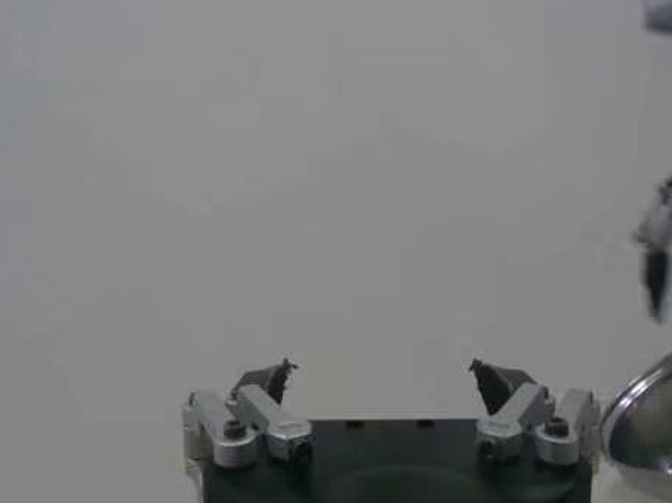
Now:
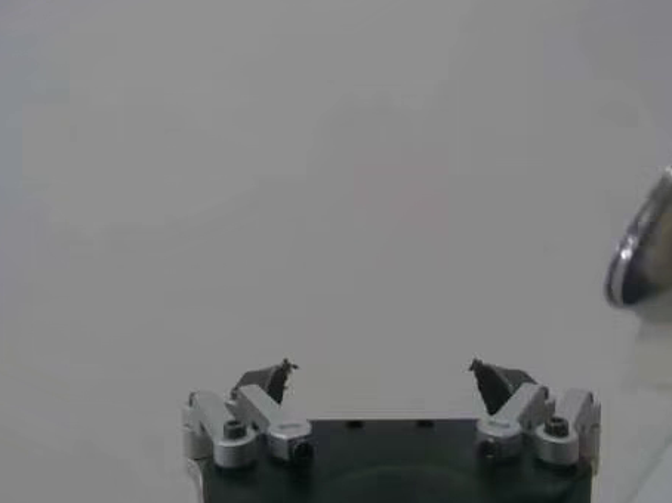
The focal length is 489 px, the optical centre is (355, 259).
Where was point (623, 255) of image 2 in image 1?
[624, 401]
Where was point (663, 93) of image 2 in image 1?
out of view
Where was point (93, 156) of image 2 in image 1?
[175, 85]
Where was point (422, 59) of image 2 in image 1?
[513, 130]
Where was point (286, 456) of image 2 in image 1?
on the gripper
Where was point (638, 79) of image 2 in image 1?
out of view
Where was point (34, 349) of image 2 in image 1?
[47, 239]
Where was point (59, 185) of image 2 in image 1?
[133, 98]
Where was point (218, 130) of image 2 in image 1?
[299, 112]
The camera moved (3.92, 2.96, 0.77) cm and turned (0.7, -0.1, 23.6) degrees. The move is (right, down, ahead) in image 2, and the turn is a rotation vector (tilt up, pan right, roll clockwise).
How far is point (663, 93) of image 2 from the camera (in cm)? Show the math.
Match in image 1: out of view, so can't triangulate
Estimated depth ≈ 60.7 cm
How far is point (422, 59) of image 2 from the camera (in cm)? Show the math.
Match in image 1: (513, 130)
Lens distortion: small
Corrected for the turn = (513, 130) rotated by (-0.7, 0.1, -23.6) degrees = (450, 84)
Shift in x = 450 − 422 = 28 px
Pixels from centre = 450 − 355 = 95 px
Depth = (focal length × move right − pixels from centre × move ahead) ÷ shift = (489 × 3.92 − 95 × 0.77) ÷ 28 = (1916.88 − 73.15) ÷ 28 = 1843.73 ÷ 28 = 65.8 cm
